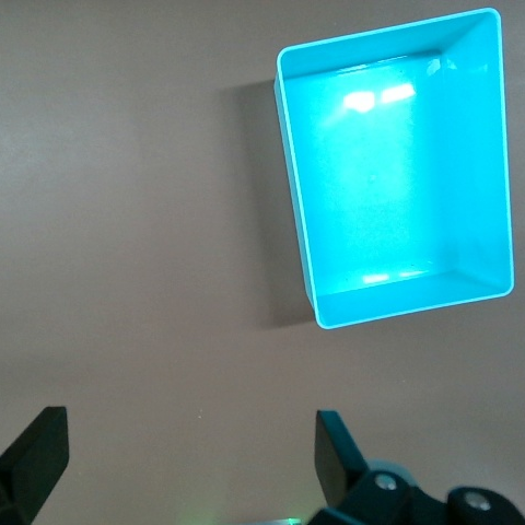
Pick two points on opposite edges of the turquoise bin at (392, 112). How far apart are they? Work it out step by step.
Physical size ≈ 32.9 cm
Opposite edges: (383, 29), (427, 309)
Apparent size = sqrt((427 - 383)^2 + (309 - 29)^2) = 283 px
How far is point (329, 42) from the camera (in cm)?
46.1
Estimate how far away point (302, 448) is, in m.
0.66
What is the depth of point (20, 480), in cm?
11.5
